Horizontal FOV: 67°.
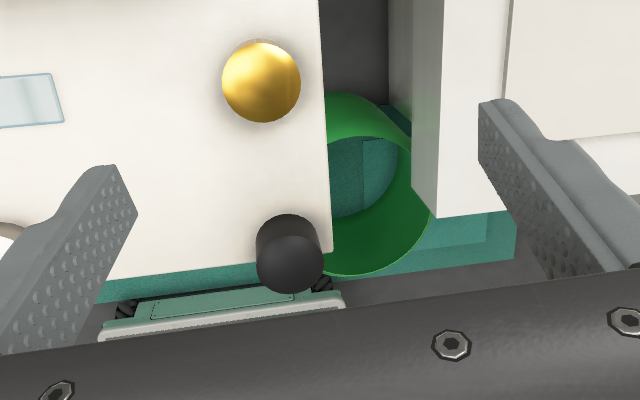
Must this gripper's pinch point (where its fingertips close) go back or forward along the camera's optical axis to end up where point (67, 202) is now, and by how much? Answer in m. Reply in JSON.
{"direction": "back", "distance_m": 0.018}

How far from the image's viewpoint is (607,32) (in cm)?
59.6

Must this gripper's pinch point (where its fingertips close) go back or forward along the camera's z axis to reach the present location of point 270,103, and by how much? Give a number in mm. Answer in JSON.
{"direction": "forward", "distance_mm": 73}

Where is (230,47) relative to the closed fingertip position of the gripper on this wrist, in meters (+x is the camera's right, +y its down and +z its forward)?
(-0.036, -0.061, 0.081)

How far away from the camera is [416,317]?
63 mm

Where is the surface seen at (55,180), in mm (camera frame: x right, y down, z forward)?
(-135, -10, 248)

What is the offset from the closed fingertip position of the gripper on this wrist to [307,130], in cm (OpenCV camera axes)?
(0.0, -2.4, 10.3)

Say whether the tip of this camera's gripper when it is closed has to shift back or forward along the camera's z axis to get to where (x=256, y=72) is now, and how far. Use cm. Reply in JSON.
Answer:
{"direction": "forward", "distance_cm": 6.6}

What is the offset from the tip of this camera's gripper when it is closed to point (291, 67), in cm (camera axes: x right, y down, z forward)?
(-0.6, -4.8, 6.8)

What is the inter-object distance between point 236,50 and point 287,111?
35mm

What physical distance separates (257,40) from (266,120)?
0.120 feet

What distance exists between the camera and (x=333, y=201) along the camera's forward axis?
47.81 inches

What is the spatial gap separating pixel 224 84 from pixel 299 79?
34 millimetres

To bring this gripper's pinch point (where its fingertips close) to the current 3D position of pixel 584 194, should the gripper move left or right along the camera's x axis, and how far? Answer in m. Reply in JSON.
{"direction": "right", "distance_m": 0.060}

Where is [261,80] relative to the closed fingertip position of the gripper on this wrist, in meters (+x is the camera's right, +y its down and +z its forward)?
(-0.019, -0.042, 0.068)

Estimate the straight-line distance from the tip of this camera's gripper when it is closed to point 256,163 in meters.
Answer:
0.110

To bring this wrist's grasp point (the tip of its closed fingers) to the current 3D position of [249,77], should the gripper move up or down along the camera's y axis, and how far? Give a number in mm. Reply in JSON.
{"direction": "up", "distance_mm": 43}

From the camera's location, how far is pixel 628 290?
0.061 m

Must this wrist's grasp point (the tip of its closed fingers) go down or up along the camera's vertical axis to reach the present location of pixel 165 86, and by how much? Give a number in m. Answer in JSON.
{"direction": "up", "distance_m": 0.043}

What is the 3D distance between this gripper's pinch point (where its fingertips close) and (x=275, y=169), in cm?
11.1
